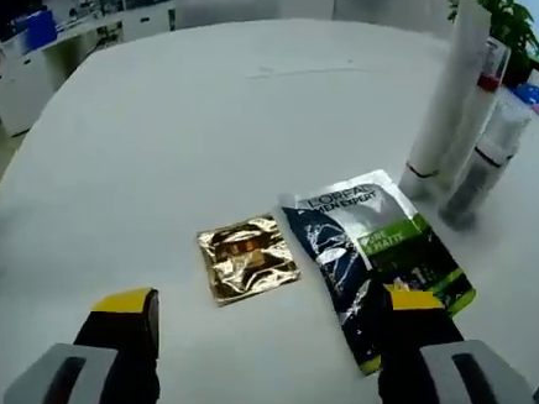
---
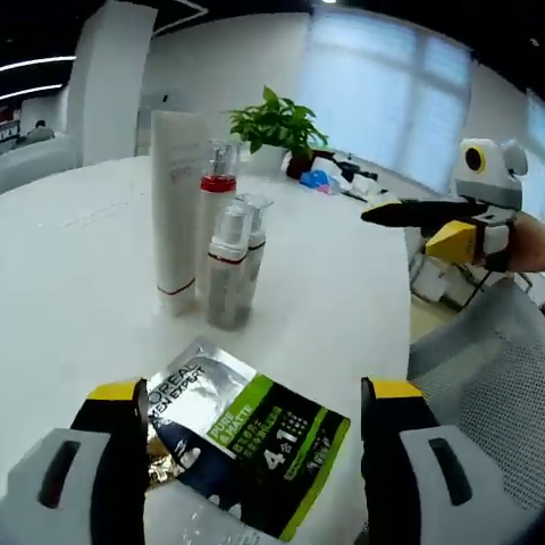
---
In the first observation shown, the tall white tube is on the right.
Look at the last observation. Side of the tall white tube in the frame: left.
